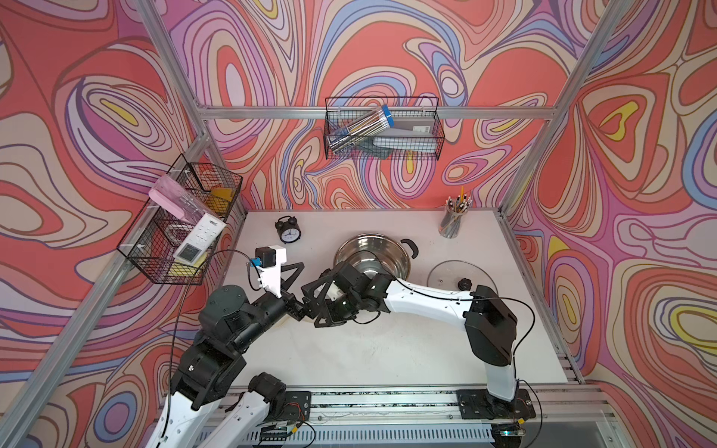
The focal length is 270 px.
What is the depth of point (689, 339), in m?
0.56
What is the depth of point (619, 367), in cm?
71.1
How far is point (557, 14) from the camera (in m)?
0.73
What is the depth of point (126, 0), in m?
0.65
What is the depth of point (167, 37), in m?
0.75
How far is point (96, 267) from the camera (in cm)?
59.1
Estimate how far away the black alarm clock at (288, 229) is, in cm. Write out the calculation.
True span ≈ 12.5 cm
Edge pixels: (282, 215), (294, 243)
Span in the image = sqrt((294 - 282)^2 + (243 - 215)^2) = 30 px
Depth = focal length * true span / span in the image = 270 * 12.5 / 30 = 112.5 cm
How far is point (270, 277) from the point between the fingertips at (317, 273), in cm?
12.0
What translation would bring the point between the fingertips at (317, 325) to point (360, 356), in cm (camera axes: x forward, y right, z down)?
5.8, 12.4, 11.4
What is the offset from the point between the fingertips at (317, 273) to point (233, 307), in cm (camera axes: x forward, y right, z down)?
-17.9, -9.9, 2.7
